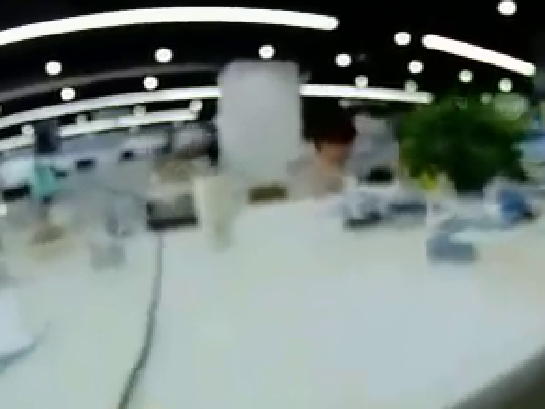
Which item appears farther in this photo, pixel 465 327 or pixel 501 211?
pixel 501 211

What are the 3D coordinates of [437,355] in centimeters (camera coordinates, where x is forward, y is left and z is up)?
(26.7, -12.3, -11.4)

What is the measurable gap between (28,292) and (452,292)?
2.156 feet

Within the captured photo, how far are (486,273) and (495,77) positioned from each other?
596.6 centimetres

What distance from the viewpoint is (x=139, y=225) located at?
1.181m

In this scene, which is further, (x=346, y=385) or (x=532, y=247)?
(x=532, y=247)

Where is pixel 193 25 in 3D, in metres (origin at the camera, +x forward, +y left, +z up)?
(5.031, 1.188, 2.454)

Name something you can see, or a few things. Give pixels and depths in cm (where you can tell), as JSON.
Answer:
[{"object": "green plant", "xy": [463, 141], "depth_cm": 72.6}, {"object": "dark cable", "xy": [148, 342]}, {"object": "pale cup", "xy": [213, 202], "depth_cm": 75.3}, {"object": "broad white tabletop", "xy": [312, 361], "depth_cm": 29.0}]

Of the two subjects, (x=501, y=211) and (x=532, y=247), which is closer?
(x=532, y=247)

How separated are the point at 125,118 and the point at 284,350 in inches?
241.42

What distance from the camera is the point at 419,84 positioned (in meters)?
5.518

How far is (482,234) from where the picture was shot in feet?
2.114

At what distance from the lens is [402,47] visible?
555.6 cm

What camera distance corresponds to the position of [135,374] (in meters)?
0.293

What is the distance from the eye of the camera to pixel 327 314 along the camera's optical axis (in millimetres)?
377

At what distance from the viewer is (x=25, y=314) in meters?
0.470

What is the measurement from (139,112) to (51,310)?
5877 millimetres

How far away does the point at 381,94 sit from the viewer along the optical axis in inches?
224.01
